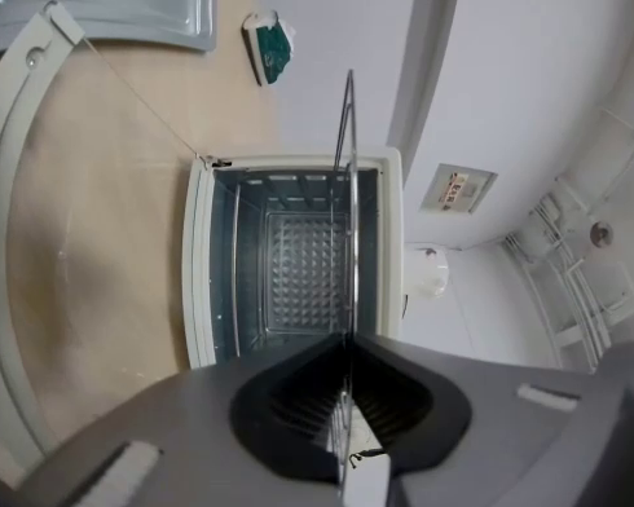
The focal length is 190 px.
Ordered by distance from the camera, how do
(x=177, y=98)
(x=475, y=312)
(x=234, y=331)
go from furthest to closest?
(x=475, y=312) → (x=234, y=331) → (x=177, y=98)

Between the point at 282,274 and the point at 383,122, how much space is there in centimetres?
111.8

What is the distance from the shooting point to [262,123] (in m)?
0.455

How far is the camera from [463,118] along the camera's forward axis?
77.3 cm

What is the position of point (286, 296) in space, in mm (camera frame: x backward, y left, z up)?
(-464, 73, -104)

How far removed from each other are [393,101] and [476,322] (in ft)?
5.988

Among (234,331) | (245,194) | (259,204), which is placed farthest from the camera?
(259,204)

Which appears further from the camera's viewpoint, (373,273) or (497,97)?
(497,97)

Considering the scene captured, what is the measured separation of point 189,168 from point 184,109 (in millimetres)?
77

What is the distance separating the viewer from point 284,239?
1.518 ft

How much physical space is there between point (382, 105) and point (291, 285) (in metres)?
1.122

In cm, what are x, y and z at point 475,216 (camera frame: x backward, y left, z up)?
(-141.0, -141.8, 32.1)

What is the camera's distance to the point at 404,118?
0.958 metres

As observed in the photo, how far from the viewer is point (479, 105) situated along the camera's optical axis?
27.10 inches

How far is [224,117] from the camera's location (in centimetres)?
28.1

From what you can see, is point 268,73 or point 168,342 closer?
point 168,342

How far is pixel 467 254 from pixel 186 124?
7.590 feet

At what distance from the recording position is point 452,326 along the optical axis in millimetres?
1341

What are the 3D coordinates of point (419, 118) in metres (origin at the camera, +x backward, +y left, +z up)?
(-0.886, -0.581, 0.784)

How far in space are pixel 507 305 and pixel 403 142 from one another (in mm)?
1807

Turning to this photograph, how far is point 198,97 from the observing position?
20.6 centimetres

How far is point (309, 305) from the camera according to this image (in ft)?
1.520
